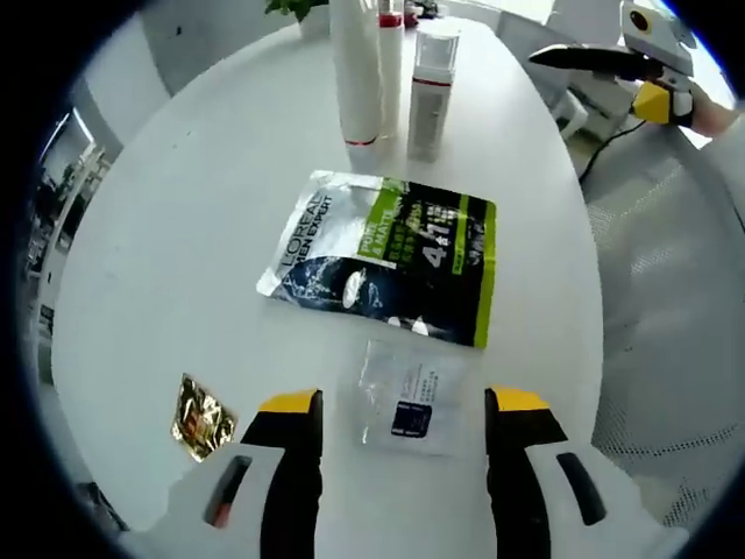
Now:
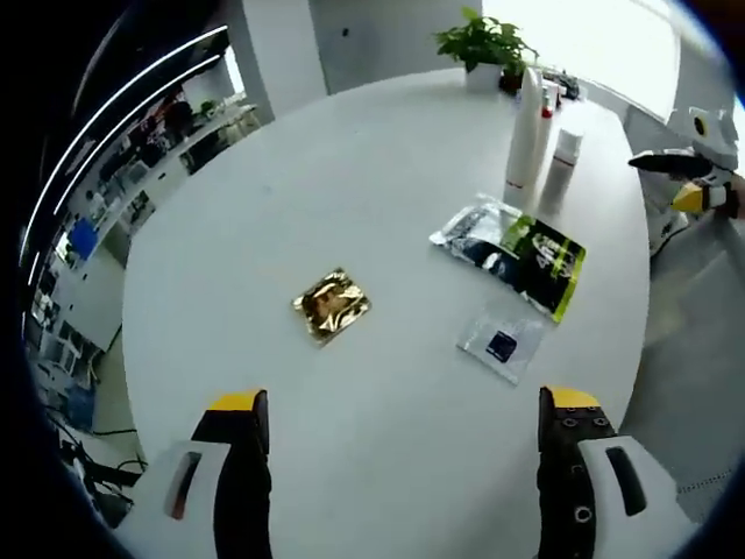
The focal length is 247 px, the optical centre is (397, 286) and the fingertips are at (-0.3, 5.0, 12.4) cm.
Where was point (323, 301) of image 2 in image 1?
[193, 425]
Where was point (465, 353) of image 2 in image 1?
[367, 447]
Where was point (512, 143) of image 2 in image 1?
[339, 85]
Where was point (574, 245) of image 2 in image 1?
[475, 201]
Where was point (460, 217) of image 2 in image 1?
[293, 223]
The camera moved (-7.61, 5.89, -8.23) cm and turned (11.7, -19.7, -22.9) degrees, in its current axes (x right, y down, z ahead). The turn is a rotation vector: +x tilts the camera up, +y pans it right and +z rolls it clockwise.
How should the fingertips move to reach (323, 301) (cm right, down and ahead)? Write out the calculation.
In image 1: (193, 425)
Lens distortion: too large to triangulate
Estimated depth ≈ 23.6 cm
Right of the camera ≈ -7.3 cm
Down from the camera ≈ 1.4 cm
From the fingertips = (right, down, depth) - fingertips = (-7.3, 1.4, 23.6) - (-0.3, 5.0, 12.4) = (-7.0, -3.6, 11.2) cm
Is that point where the fingertips would close? no
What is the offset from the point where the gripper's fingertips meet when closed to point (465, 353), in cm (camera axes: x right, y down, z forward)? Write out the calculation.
In image 1: (367, 447)
Lens distortion: too large to triangulate
Estimated depth ≈ 19.4 cm
Right of the camera ≈ 5.6 cm
Down from the camera ≈ 5.5 cm
From the fingertips = (right, down, depth) - fingertips = (5.6, 5.5, 19.4) - (-0.3, 5.0, 12.4) = (5.9, 0.5, 7.0) cm
Is that point where the fingertips would close? no
